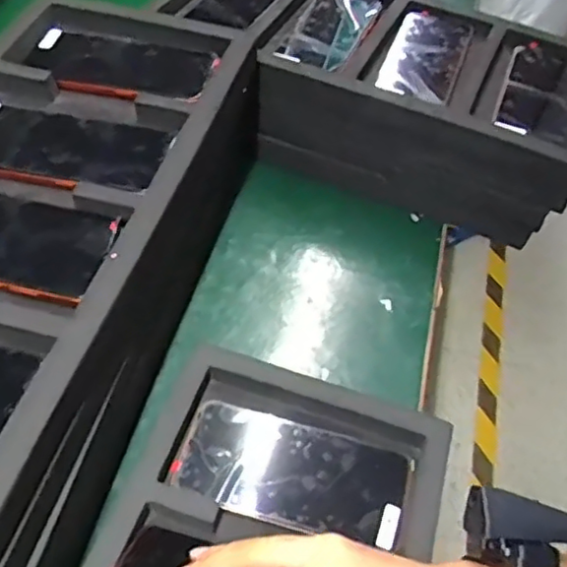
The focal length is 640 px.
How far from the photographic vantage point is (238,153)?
0.688m

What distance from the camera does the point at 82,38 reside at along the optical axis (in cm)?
61.9

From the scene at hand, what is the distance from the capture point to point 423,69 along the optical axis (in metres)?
0.685

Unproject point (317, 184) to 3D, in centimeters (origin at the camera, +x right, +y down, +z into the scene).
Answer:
(3.9, -11.3, 72.8)

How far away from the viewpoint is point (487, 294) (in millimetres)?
1602

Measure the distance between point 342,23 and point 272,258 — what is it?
288mm

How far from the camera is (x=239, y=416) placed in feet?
1.703

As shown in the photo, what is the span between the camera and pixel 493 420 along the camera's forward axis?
1419mm

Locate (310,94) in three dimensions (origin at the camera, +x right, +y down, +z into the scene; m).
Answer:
(0.028, -0.194, 0.653)

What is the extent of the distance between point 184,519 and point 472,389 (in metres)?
1.081

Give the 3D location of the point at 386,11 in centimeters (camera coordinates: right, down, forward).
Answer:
(12.2, -32.4, 75.4)

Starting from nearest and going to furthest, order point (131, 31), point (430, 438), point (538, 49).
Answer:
point (430, 438), point (131, 31), point (538, 49)

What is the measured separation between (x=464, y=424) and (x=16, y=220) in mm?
1139

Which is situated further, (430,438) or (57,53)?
(57,53)

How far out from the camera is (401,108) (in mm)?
615

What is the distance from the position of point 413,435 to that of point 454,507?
819 mm

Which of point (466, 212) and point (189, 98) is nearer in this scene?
point (189, 98)

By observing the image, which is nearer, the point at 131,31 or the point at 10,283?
the point at 10,283

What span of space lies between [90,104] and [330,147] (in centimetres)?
25.3

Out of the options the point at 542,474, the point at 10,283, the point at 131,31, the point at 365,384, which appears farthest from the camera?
the point at 542,474

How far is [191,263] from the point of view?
613mm

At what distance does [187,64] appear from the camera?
0.602 m

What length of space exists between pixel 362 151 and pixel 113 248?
0.334 m
